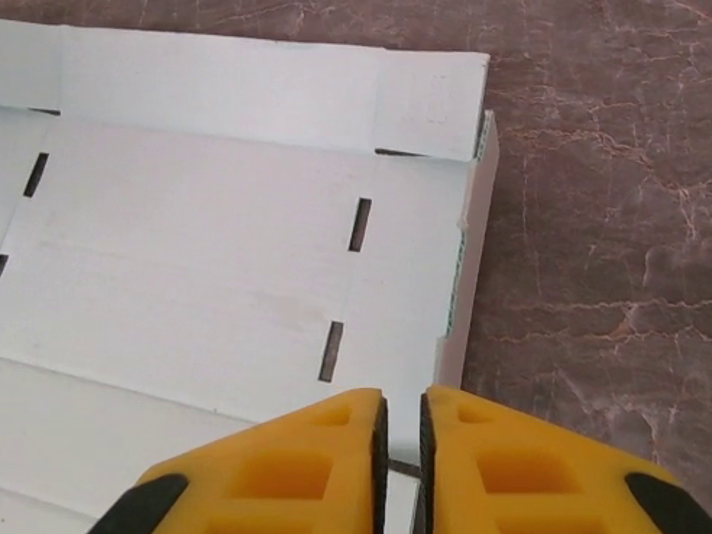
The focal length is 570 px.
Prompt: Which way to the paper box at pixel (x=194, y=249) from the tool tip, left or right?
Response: Left

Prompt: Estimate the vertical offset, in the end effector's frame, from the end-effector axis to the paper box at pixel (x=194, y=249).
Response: Down 3.8 cm

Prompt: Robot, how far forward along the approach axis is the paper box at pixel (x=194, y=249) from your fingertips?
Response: About 11.6 cm

